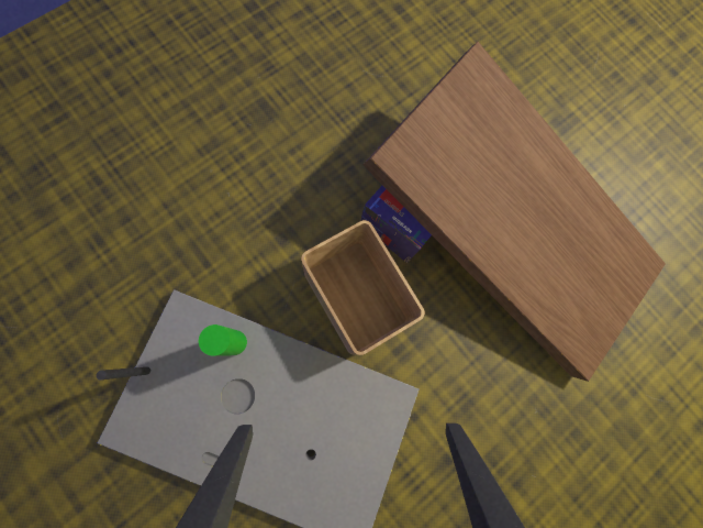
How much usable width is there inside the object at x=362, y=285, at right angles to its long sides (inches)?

2

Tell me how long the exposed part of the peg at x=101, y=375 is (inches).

2

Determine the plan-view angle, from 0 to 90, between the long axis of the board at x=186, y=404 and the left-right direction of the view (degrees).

22

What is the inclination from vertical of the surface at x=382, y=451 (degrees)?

90

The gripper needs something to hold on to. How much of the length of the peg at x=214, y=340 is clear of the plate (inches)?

2

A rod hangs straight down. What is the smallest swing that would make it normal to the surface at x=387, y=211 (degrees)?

0

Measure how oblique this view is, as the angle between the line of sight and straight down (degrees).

13

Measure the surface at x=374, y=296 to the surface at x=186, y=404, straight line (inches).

6

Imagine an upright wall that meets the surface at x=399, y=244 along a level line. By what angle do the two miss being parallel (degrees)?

0

